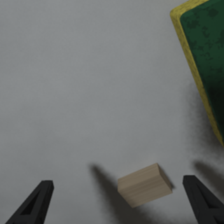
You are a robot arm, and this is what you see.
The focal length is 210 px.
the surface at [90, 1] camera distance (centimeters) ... 9.9
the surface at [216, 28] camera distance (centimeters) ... 8.2
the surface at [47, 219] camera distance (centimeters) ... 19.1
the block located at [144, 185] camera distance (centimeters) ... 15.1
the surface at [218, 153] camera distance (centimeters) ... 14.9
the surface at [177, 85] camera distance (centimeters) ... 12.3
